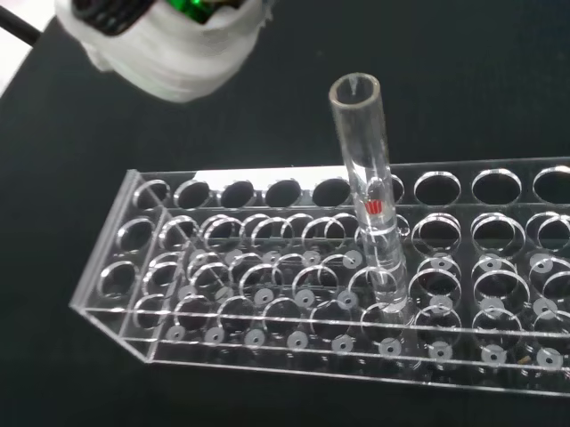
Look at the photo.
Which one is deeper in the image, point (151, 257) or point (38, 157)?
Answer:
Point (38, 157)
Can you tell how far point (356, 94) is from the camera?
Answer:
17.3 cm
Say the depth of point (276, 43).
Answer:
43.8 cm
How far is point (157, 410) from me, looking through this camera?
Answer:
28.3 cm
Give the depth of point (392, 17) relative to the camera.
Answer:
42.0 cm
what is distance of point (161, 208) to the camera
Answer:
27.2 cm
